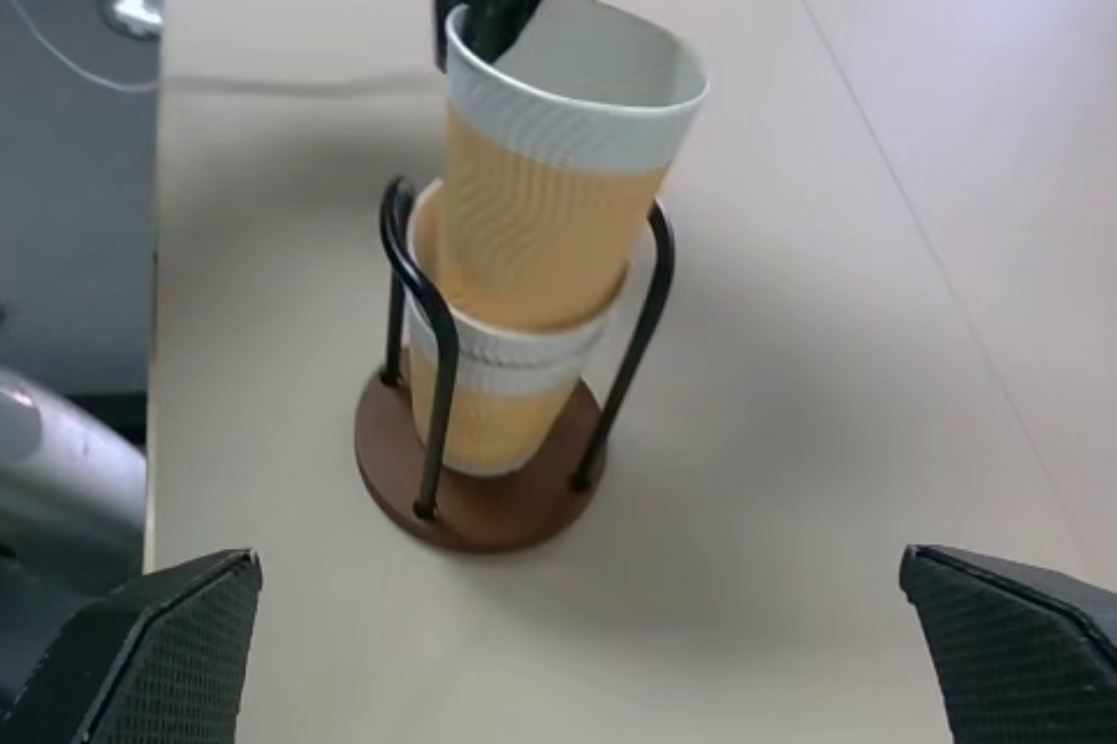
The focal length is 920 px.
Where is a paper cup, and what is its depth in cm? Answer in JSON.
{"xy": [568, 128], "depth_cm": 22.1}
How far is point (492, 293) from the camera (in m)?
0.272
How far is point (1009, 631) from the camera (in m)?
0.083
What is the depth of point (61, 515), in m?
0.525
